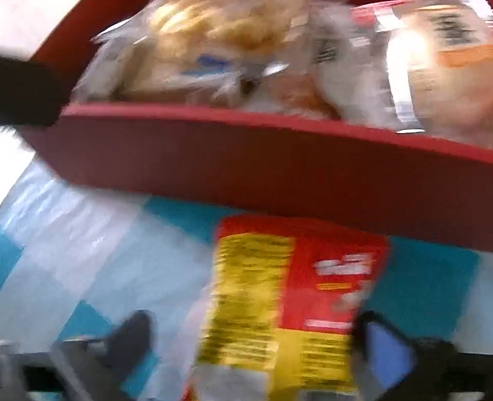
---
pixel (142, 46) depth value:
7.8 inches
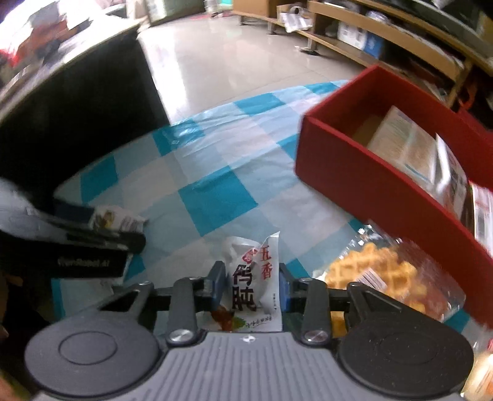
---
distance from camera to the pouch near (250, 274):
5.4 inches
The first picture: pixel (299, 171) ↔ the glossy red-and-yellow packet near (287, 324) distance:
2.3 inches
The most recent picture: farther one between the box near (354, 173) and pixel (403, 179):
The box near (354, 173)
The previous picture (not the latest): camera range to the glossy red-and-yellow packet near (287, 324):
5.4 inches
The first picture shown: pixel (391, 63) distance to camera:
5.8 inches
